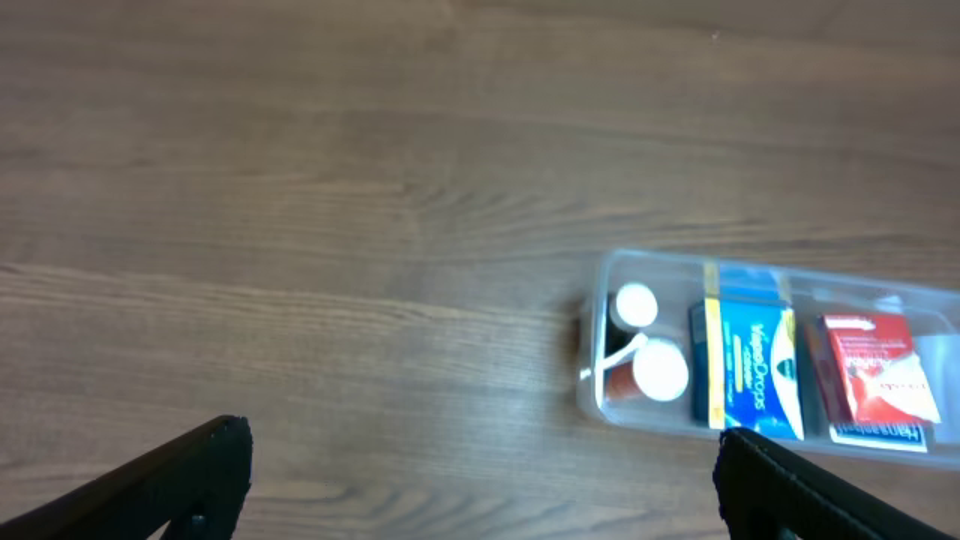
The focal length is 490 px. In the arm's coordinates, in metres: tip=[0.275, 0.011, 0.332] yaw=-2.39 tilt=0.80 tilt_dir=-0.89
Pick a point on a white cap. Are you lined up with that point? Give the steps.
White cap: pixel (662, 372)
Where the gripper would land, going straight down: (451, 442)
Gap right in the image ≈ 0.129 m
Gap up in the image ≈ 0.042 m
Image right, in the arm's axes = (cos(yaw), sin(yaw)) = (cos(-2.39), sin(-2.39)) = (-0.731, -0.683)
Image up, in the arm's axes = (-sin(yaw), cos(yaw)) = (0.683, -0.731)
Move = gap right · image right + gap up · image up = 0.129 · (-0.731, -0.683) + 0.042 · (0.683, -0.731) = (-0.066, -0.119) m
Goal = tip + move = (0.275, 0.011) + (-0.066, -0.119) = (0.209, -0.108) m
Length of the move = √((-0.066)² + (-0.119)²) = 0.136 m
Lined up (within 0.02 m)? 0.136 ≥ 0.02, so no
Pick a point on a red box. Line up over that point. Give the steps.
Red box: pixel (875, 387)
Where the gripper would land, going straight down: (451, 442)
Gap right in the image ≈ 0.329 m
Gap up in the image ≈ 0.042 m
Image right, in the arm's axes = (cos(yaw), sin(yaw)) = (cos(-2.39), sin(-2.39)) = (-0.731, -0.683)
Image up, in the arm's axes = (-sin(yaw), cos(yaw)) = (0.683, -0.731)
Move = gap right · image right + gap up · image up = 0.329 · (-0.731, -0.683) + 0.042 · (0.683, -0.731) = (-0.212, -0.255) m
Goal = tip + move = (0.275, 0.011) + (-0.212, -0.255) = (0.063, -0.244) m
Length of the move = √((-0.212)² + (-0.255)²) = 0.332 m
Lined up to begin with (within 0.02 m)? 0.332 ≥ 0.02, so no
